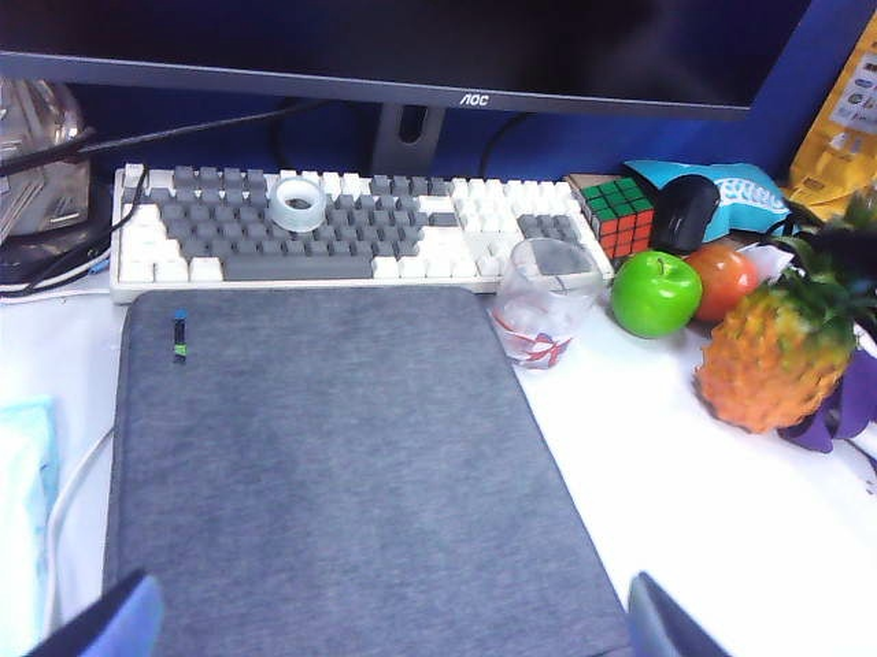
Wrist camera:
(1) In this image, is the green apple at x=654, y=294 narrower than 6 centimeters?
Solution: nope
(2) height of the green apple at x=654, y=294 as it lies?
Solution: It stands 6.9 centimeters high.
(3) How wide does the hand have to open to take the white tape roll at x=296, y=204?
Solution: I'd put it at 4.3 centimeters.
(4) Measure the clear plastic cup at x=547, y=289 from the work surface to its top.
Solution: It's 8.6 centimeters tall.
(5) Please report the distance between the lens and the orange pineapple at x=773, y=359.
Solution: That's 49.0 centimeters.
